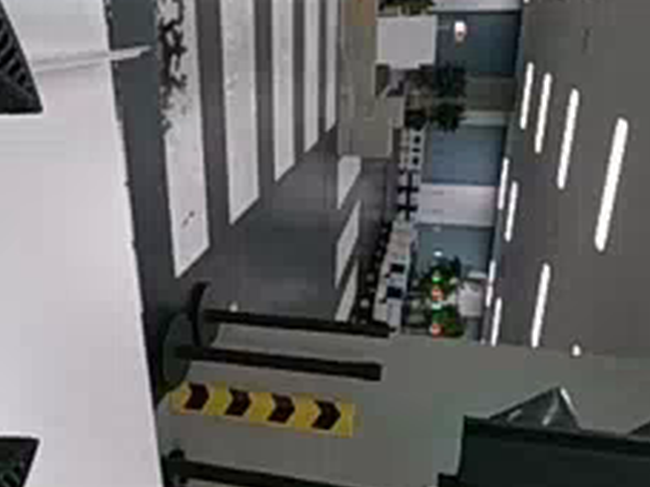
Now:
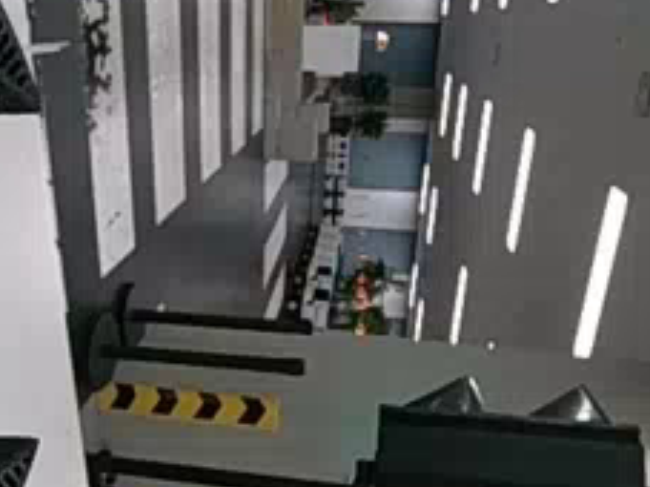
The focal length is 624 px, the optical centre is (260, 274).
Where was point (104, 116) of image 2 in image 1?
[179, 116]
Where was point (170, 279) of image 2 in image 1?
[243, 279]
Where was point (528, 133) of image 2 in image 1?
[620, 124]
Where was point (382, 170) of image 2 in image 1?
[458, 164]
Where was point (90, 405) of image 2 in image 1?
[164, 405]
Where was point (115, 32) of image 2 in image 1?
[190, 32]
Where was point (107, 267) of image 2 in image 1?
[182, 267]
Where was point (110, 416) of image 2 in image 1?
[183, 417]
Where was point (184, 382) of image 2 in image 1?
[258, 384]
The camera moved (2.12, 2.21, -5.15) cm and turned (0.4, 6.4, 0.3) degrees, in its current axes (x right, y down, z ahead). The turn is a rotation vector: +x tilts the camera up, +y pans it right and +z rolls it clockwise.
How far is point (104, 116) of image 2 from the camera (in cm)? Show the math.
Match in image 1: (179, 116)
Lens distortion: small
Corrected for the turn = (179, 116) rotated by (-0.4, -6.4, -0.3) degrees = (106, 118)
Parallax in x = 106 - 104 = 2 px, too small to triangulate
Depth by eye ~ 255.2 cm
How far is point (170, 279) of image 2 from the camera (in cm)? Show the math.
Match in image 1: (243, 279)
Lens distortion: small
Corrected for the turn = (243, 279) rotated by (-0.4, -6.4, -0.3) degrees = (173, 284)
Parallax in y = 284 - 279 = 5 px, too small to triangulate
Depth by eye ~ 364.3 cm
